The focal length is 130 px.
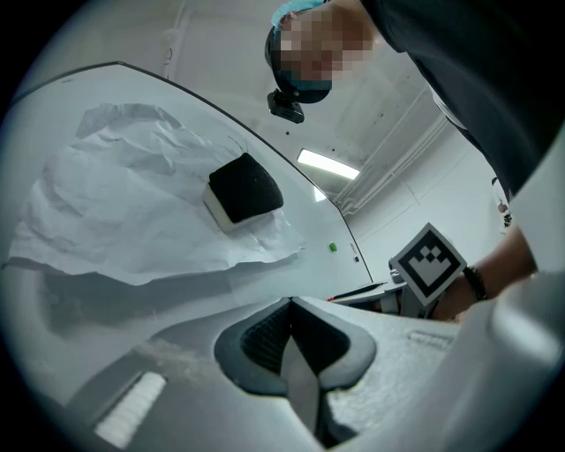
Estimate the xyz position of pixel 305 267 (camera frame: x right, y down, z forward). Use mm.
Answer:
(34, 65, 216)

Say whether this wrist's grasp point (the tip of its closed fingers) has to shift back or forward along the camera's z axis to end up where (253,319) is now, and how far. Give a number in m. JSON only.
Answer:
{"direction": "back", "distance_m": 0.043}

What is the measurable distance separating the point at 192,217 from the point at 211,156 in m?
0.112

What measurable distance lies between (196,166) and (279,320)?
0.184 metres

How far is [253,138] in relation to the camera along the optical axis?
1.184 feet

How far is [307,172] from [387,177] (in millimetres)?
1678

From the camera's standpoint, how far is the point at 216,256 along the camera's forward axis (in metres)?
0.103

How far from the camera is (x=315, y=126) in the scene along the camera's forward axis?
204.6 cm

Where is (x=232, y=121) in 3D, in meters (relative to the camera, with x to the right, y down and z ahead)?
(-0.154, -0.313, 0.311)

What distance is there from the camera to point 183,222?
0.097m

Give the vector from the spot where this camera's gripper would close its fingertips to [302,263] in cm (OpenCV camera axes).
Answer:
(2.0, 0.4, 10.3)

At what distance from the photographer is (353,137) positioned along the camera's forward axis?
229.9 centimetres

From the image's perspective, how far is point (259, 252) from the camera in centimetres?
14.9

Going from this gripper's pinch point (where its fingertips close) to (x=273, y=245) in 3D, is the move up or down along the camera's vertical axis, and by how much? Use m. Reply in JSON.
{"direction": "up", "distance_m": 0.030}

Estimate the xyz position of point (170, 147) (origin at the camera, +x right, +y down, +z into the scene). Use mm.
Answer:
(-133, -94, 112)

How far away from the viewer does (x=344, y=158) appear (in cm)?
268.6

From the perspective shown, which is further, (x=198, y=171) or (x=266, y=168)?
(x=266, y=168)

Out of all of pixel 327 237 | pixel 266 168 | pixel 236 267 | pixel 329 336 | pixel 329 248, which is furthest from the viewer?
pixel 327 237

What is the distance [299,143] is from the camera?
228.4 centimetres

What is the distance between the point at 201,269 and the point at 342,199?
3.440 metres

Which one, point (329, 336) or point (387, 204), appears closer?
point (329, 336)

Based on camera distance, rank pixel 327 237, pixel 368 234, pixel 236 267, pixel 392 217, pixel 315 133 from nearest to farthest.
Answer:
pixel 236 267, pixel 327 237, pixel 315 133, pixel 392 217, pixel 368 234

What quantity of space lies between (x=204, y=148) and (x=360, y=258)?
75.5 centimetres

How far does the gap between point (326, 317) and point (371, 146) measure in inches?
145.80

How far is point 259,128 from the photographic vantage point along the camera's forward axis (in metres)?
1.917

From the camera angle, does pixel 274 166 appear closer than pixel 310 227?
No

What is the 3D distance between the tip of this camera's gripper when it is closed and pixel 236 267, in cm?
5.9
